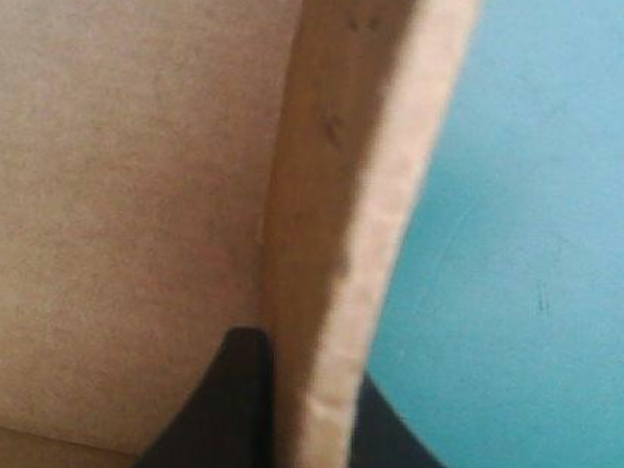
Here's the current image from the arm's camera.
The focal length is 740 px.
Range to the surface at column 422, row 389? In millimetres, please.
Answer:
approximately 180 millimetres
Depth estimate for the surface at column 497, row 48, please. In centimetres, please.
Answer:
approximately 15.9 centimetres
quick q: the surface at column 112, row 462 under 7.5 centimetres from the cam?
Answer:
no
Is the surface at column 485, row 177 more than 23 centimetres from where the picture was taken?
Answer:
no
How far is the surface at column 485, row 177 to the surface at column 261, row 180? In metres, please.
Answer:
approximately 0.050 metres
